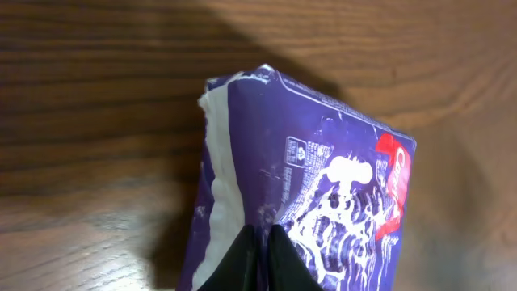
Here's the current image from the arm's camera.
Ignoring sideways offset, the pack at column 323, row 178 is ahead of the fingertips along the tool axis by 0.021 meters.
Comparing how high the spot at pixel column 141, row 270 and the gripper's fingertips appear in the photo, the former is lower.
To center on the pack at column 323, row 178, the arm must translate right.
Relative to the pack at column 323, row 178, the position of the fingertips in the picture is lower.
